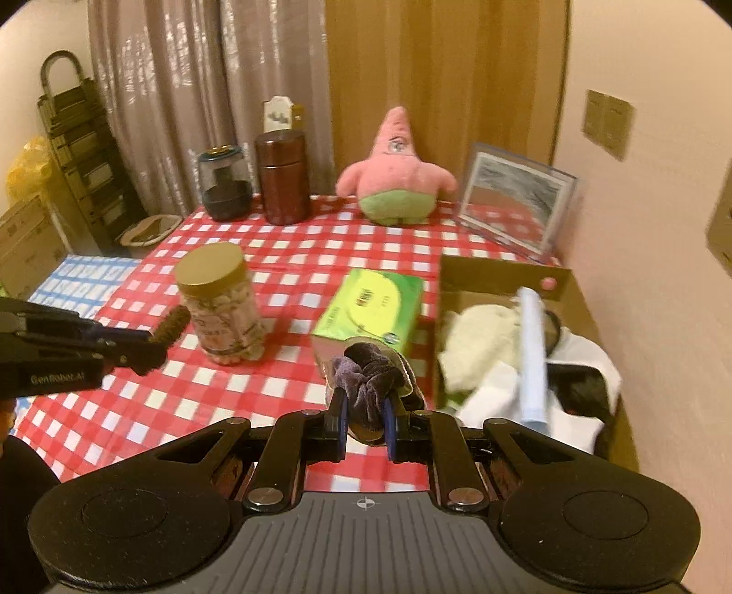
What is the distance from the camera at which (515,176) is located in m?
0.560

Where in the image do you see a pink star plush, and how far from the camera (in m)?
[396,178], 0.614 m

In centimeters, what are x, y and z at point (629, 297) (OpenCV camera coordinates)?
(34.6, -2.4, 35.2)

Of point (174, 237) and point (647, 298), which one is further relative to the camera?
point (174, 237)

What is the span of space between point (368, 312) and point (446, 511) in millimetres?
325

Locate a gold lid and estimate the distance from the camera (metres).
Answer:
[211,268], 0.378 metres

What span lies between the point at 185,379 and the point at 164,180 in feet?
6.537

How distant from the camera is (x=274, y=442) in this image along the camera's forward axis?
0.271ft

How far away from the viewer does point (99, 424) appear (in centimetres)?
35.3

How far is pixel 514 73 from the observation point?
532 mm

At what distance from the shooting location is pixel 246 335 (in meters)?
0.431

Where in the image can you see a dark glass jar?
(223, 182)

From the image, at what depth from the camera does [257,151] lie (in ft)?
2.059

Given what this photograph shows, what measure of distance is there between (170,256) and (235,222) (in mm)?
175

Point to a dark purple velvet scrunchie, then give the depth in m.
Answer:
(366, 376), 0.139 m

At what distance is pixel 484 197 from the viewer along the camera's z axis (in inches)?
24.42

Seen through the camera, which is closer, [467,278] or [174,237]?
[467,278]

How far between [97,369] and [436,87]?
2.446ft

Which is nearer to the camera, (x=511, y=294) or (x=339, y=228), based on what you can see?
(x=511, y=294)

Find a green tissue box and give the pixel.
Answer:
[371, 305]

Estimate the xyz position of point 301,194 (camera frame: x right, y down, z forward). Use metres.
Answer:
(-0.140, -0.261, 0.695)

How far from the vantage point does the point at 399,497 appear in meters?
0.062

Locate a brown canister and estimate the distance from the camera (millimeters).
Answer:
[281, 177], 650 millimeters
